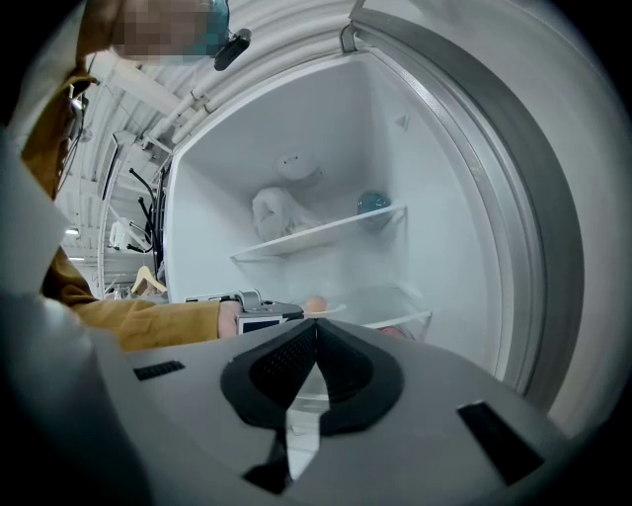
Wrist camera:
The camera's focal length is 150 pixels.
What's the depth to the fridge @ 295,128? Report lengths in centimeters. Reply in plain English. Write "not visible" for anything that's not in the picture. The camera sees the fridge @ 295,128 at a depth of 26.3 cm.
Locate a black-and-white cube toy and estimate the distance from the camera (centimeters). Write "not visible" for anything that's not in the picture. not visible
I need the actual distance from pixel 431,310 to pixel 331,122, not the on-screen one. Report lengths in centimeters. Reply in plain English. The vector from pixel 431,310 to pixel 331,122 has a length of 42.1 cm.
